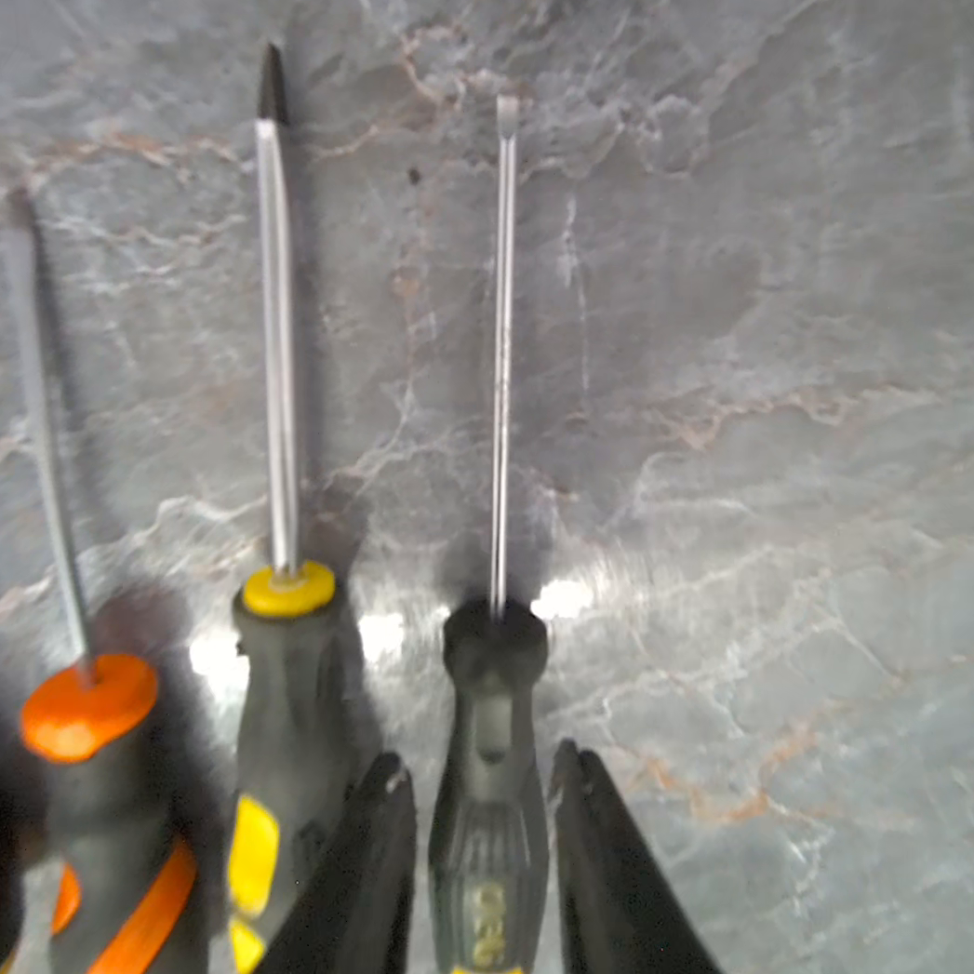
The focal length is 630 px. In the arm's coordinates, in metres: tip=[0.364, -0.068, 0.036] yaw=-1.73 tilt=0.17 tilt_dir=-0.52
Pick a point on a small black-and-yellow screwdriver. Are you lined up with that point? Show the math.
Small black-and-yellow screwdriver: pixel (486, 822)
Going straight down, the gripper lands at: (477, 745)
Gap right in the image: about 0.001 m
Gap up in the image: about -0.014 m
Image right, in the arm's axes = (cos(yaw), sin(yaw)) = (cos(-1.73), sin(-1.73)) = (-0.159, -0.987)
Image up, in the arm's axes = (-sin(yaw), cos(yaw)) = (0.987, -0.159)
Move = gap right * image right + gap up * image up = 0.001 * (-0.159, -0.987) + (-0.014) * (0.987, -0.159) = (-0.014, 0.001) m
New position = tip + move = (0.364, -0.068) + (-0.014, 0.001) = (0.350, -0.067) m
Distance to move = sqrt((-0.014)^2 + 0.001^2) = 0.014 m
Lined up (within 0.02 m)? 0.014 < 0.02, so yes
